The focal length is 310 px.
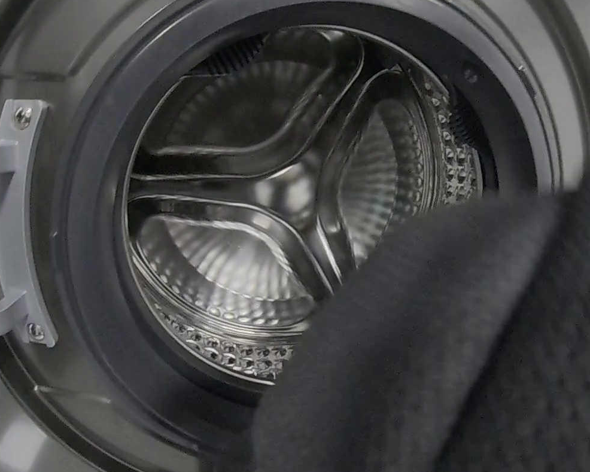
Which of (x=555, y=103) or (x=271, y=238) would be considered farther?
(x=271, y=238)

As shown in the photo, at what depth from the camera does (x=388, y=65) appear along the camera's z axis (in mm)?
417

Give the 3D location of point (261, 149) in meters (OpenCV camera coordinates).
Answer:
(-0.046, -0.117, 0.414)

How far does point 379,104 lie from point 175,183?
1.055 feet

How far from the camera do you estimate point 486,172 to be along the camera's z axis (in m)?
0.23

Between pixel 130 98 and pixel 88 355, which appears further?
pixel 88 355

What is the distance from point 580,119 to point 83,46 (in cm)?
31.7

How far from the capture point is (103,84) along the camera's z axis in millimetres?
120

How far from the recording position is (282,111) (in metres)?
0.42

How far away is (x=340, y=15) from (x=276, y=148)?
0.28m

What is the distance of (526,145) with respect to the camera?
0.17 m

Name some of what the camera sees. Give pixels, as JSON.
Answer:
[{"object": "garment", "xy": [539, 404]}]

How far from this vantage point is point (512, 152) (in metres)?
0.18

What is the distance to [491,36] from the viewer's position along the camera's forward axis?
13.8cm

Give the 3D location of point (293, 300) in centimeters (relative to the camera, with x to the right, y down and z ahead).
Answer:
(-0.3, 10.4, 49.5)

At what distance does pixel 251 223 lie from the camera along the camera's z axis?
0.45 meters

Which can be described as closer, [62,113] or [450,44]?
[62,113]

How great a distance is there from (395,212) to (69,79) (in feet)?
1.52
